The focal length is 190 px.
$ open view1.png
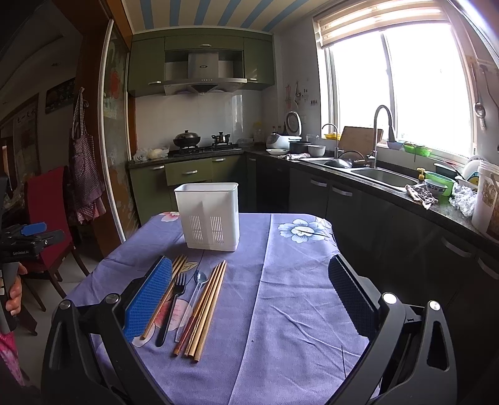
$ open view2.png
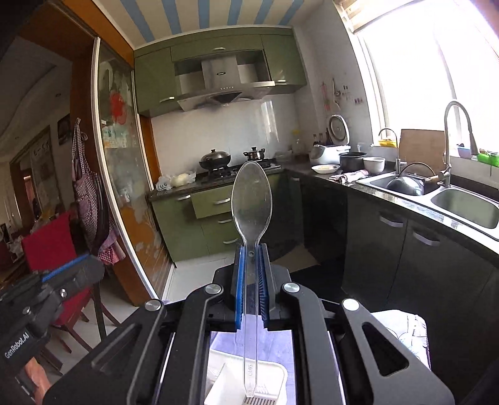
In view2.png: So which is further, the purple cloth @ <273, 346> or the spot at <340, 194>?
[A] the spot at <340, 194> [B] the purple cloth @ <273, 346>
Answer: A
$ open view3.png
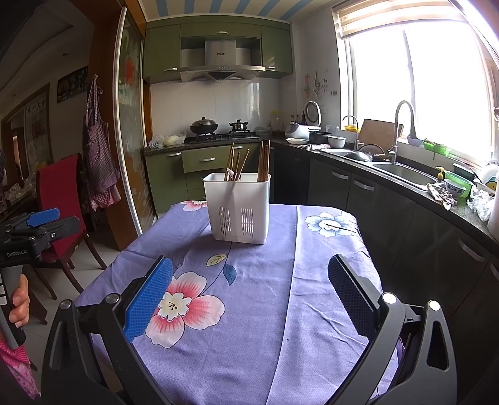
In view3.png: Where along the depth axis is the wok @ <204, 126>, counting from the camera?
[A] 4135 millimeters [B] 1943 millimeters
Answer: B
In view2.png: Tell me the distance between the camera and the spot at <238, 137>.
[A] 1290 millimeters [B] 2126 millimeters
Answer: B
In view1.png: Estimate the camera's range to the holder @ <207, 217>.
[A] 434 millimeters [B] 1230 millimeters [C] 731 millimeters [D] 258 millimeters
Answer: A
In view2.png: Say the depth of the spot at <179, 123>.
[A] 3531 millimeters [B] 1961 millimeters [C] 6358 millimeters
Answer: B
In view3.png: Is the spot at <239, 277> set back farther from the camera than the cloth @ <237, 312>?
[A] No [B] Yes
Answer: B
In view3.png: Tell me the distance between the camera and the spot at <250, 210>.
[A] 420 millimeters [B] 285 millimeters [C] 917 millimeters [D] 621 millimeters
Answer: A
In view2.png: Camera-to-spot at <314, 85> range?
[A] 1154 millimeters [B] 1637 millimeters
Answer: B
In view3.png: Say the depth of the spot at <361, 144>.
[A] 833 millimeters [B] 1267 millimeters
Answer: B
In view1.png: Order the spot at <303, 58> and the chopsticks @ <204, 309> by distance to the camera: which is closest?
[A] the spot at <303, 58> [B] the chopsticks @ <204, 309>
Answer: B
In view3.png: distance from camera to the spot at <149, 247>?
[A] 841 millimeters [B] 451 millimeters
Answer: B
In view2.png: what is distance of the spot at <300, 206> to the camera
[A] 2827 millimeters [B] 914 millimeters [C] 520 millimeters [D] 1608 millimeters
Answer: D
